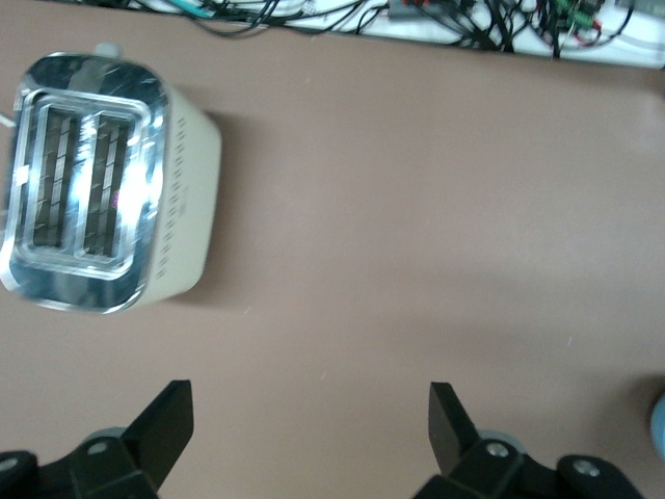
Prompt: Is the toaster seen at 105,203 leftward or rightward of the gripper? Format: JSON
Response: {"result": "left"}

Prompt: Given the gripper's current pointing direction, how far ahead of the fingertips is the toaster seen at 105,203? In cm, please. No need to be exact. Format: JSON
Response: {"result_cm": 25}

